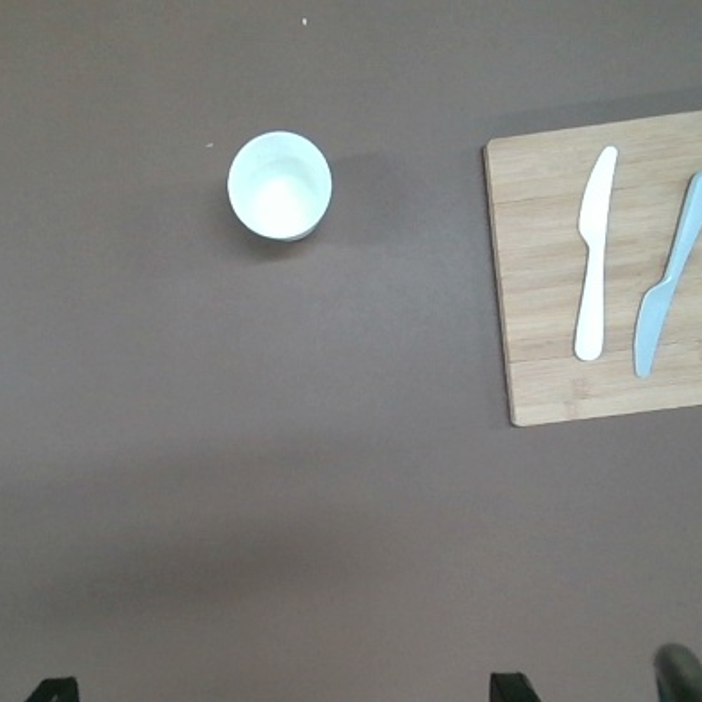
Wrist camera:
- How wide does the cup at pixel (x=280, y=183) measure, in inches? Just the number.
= 3.0
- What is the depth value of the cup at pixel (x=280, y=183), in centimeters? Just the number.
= 54.0
